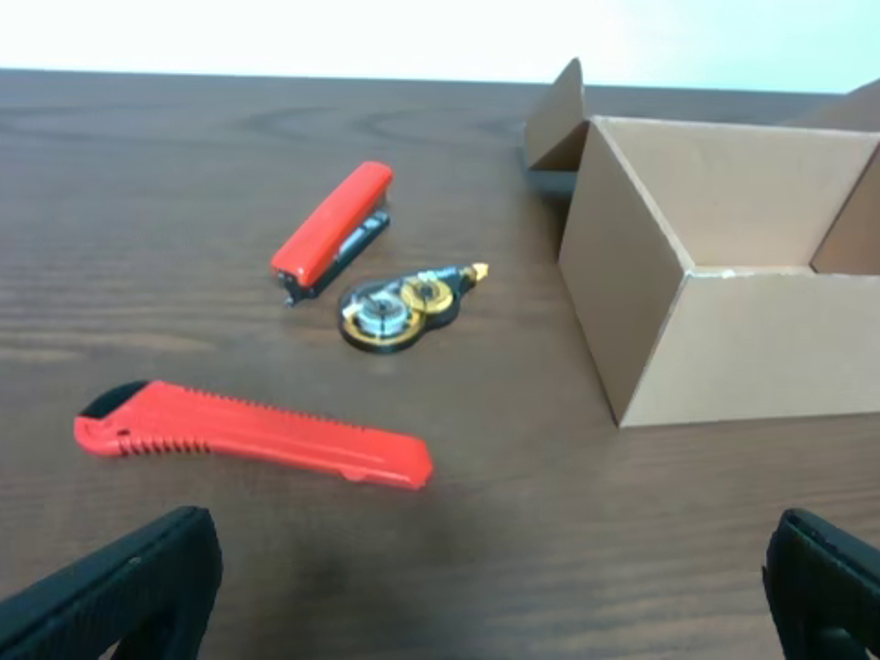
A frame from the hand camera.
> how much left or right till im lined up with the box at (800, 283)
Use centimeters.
Probably 12.5 centimeters to the right.
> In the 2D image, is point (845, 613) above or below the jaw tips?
Point (845, 613) appears below the jaw tips in the 2D image.
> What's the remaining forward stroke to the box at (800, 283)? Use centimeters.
Still 15.1 centimeters.
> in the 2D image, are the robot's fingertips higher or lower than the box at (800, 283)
The robot's fingertips are lower in the 2D image.
